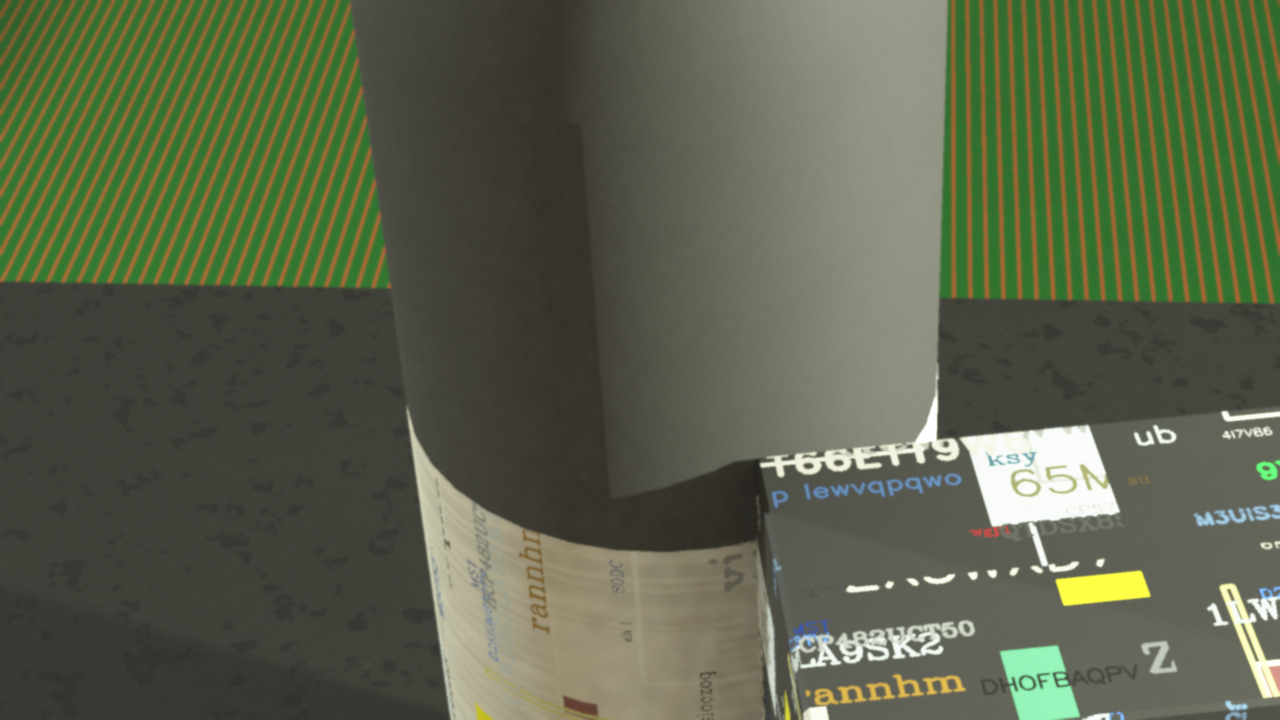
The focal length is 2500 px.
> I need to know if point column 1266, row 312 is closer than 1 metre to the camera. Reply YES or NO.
YES
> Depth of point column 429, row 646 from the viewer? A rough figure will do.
0.6 metres
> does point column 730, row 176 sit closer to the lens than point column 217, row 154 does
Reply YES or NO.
YES
